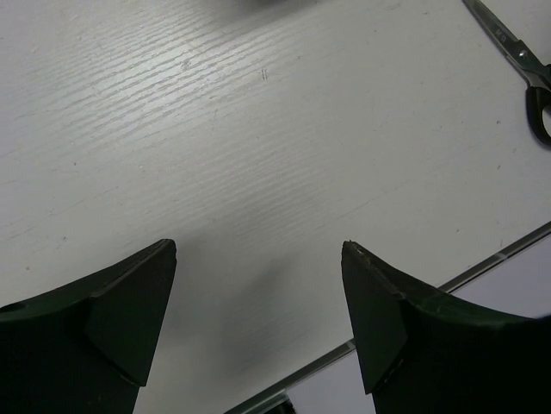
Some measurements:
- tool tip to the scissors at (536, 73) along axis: 6.5 in.
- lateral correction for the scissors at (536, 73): Right.
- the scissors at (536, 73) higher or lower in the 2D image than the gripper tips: Higher.
